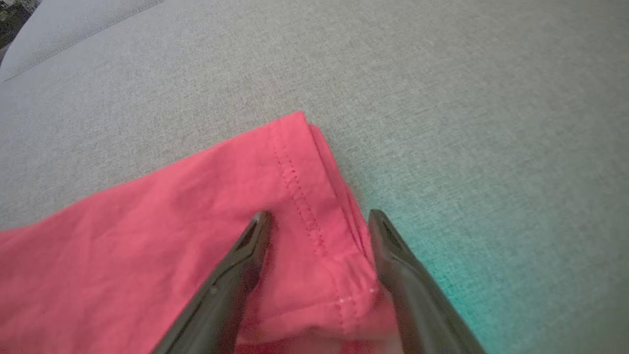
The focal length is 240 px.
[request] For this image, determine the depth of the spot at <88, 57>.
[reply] 22.7 cm
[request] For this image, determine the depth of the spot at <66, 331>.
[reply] 9.5 cm
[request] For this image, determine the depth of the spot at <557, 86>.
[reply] 12.1 cm
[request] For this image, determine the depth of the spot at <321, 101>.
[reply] 14.0 cm
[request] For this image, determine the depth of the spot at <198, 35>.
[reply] 19.6 cm
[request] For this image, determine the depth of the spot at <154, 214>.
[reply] 10.6 cm
